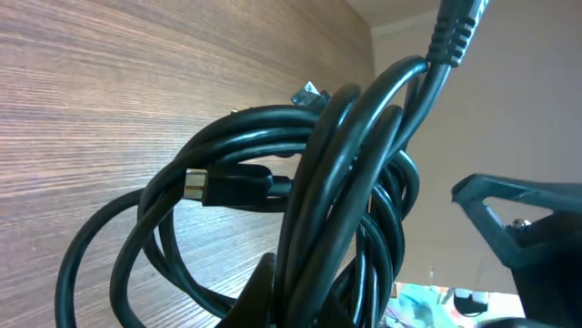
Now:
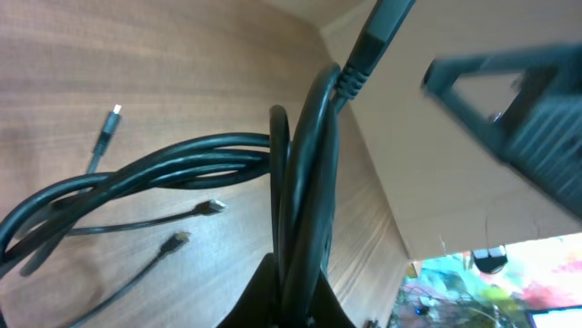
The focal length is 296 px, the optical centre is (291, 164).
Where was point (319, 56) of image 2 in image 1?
[364, 54]
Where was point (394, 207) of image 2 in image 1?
hidden
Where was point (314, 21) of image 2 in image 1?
[369, 18]
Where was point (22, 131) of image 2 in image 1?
[67, 37]
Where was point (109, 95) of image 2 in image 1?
[160, 28]
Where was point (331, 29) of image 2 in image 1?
[383, 31]
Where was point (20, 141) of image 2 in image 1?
[62, 47]
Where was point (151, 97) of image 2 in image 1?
[199, 43]
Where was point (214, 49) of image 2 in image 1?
[270, 15]
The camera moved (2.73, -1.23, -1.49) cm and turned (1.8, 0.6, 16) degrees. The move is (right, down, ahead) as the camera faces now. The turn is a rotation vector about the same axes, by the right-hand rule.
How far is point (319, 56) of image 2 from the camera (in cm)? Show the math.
In image 1: (364, 54)
Lens distortion: small
Without the rotation = (364, 54) rotated by (-1.8, -0.6, -16) degrees = (329, 49)
Disparity in x = 329 − 319 = 10 px
Pixels from centre = 329 − 291 = 38 px
Depth = (focal length × move right − pixels from centre × move ahead) ÷ disparity = (296 × 2.73 − 38 × (-1.49)) ÷ 10 = (808.08 − (-56.62)) ÷ 10 = 864.7 ÷ 10 = 86.5 cm
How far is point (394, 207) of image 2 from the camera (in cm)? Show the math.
In image 1: hidden, so can't triangulate
Estimated depth ≈ 92.4 cm
